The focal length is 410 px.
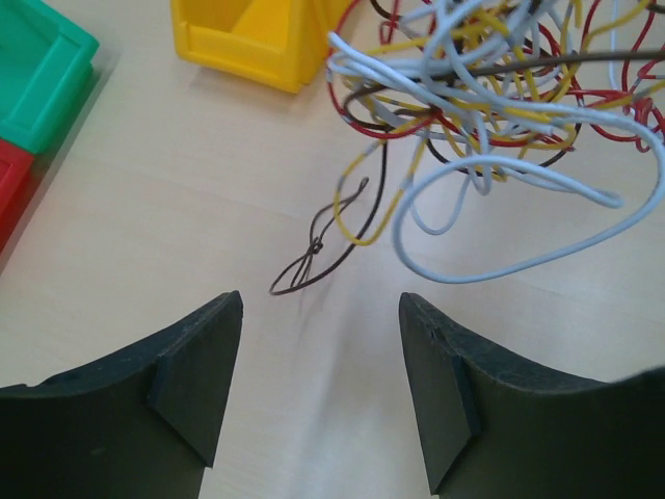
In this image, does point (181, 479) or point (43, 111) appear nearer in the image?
point (181, 479)

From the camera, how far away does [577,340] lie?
24.6 cm

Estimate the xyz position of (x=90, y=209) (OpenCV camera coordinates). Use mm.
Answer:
(-210, -39, 345)

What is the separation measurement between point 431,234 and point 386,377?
0.332 ft

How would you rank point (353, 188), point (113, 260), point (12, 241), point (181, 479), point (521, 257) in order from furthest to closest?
1. point (12, 241)
2. point (113, 260)
3. point (353, 188)
4. point (521, 257)
5. point (181, 479)

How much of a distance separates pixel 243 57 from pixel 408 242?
194mm

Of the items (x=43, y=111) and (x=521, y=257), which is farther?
(x=43, y=111)

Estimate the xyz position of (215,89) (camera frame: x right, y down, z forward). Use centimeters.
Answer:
(-10.7, -14.7, 35.9)

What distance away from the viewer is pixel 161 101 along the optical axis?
0.368 meters

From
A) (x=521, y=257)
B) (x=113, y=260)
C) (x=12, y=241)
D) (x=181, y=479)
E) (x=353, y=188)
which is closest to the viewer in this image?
(x=181, y=479)

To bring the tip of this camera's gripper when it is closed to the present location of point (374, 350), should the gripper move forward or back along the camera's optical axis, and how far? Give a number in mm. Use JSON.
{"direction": "forward", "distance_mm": 117}

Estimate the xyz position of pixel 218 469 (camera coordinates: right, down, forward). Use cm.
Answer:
(-7.6, 13.9, 26.2)

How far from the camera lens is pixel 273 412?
0.875ft

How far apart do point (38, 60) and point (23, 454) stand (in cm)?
49.1

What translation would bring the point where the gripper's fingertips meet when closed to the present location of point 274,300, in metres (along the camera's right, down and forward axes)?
(-0.037, 0.016, 0.140)

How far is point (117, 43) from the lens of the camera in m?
0.402

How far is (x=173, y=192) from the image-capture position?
334 millimetres

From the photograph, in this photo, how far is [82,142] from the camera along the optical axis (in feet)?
1.215

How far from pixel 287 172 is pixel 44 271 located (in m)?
0.220

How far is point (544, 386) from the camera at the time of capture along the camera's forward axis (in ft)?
0.214

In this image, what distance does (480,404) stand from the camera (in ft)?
0.230

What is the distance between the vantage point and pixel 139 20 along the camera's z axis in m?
0.406

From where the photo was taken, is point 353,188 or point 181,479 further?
point 353,188

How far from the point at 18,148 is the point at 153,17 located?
18.5 cm

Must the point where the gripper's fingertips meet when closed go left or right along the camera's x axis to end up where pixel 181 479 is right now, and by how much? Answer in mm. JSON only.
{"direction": "left", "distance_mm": 30}

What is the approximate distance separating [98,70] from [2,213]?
0.165 m

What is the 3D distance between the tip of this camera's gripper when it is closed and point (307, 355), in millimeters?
135
